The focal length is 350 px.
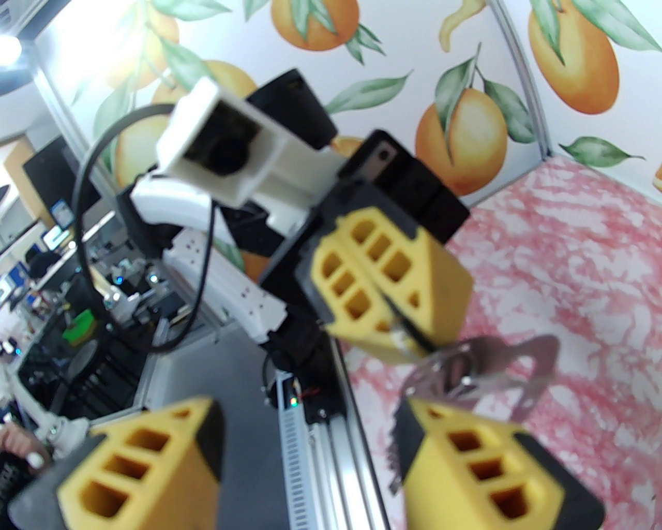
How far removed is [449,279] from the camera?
11.0cm

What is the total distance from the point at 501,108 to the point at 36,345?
12.532ft

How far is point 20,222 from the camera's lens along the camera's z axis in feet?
10.657

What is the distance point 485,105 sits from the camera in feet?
2.308

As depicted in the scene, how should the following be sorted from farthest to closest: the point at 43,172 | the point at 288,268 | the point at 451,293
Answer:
1. the point at 43,172
2. the point at 288,268
3. the point at 451,293

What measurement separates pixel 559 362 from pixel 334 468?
347 mm

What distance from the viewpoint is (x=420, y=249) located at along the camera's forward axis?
111 millimetres

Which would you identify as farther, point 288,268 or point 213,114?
point 288,268

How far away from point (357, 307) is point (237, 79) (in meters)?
0.646

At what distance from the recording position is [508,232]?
59.7 cm

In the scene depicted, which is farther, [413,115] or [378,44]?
[413,115]

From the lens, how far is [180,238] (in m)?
0.464

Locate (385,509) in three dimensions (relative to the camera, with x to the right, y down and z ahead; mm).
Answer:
(94, 326, 327)

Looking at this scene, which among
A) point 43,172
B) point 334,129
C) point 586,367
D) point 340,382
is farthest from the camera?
point 43,172

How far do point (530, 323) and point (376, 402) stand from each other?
0.263 metres

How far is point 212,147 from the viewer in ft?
0.417

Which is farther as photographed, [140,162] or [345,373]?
[140,162]

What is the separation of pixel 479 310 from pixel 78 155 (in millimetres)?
866

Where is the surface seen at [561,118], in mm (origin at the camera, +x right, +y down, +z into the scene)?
(624, -327, 623)

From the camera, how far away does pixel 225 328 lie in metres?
0.857

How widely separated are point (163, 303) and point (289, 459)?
798 mm

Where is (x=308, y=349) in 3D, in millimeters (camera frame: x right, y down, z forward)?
(-3, 147, 501)

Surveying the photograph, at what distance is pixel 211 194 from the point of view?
0.138 meters
